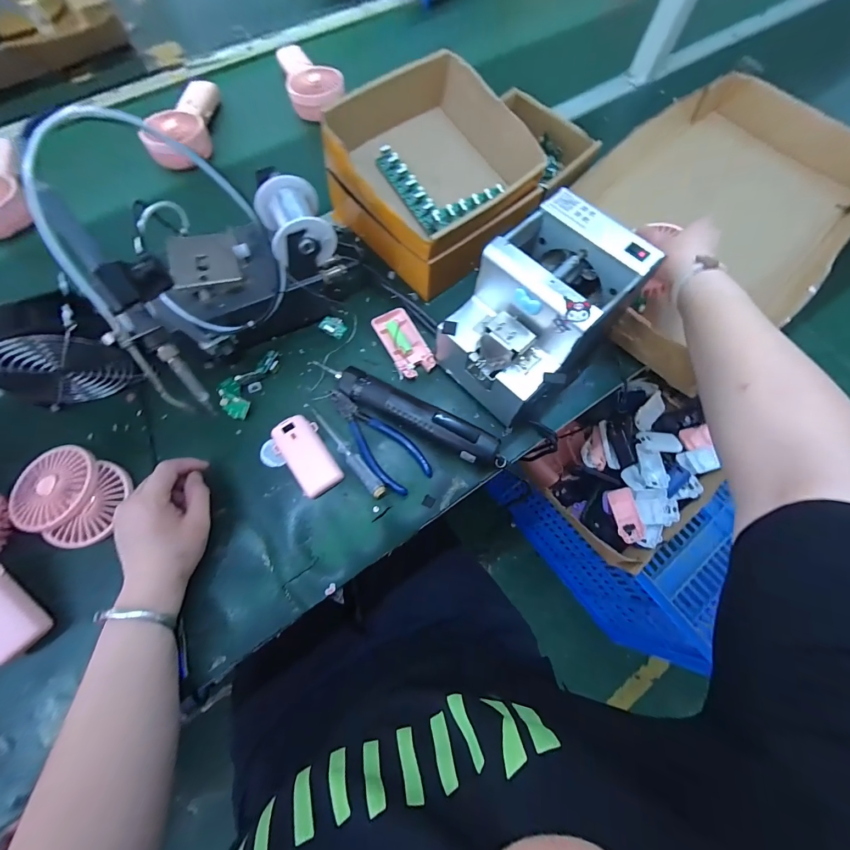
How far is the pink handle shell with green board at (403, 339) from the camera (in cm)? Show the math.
Edges: (392, 310), (429, 372)
Real size across the view ≈ 9.2 cm
Size in pixels = √((429 - 392)² + (372 - 310)²) = 72 px
Focal length ≈ 370 px
Distance from the camera = focal length · real size / size in pixels = 370 · 9.2 / 72 = 47.3 cm
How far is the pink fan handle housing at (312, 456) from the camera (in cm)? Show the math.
Edges: (285, 419), (328, 490)
Real size across the view ≈ 9.3 cm
Size in pixels = √((328 - 285)² + (490 - 419)²) = 83 px
Distance from the camera = focal length · real size / size in pixels = 370 · 9.3 / 83 = 41.5 cm
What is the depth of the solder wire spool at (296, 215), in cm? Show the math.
Edges: (275, 174), (320, 267)
Real size across the view ≈ 11.3 cm
Size in pixels = √((320 - 275)² + (267 - 174)²) = 103 px
Distance from the camera = focal length · real size / size in pixels = 370 · 11.3 / 103 = 40.6 cm
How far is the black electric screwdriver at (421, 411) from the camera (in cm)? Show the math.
Edges: (337, 378), (504, 461)
Real size across the view ≈ 21.3 cm
Size in pixels = √((504 - 337)² + (461 - 378)²) = 186 px
Distance from the camera = focal length · real size / size in pixels = 370 · 21.3 / 186 = 42.4 cm
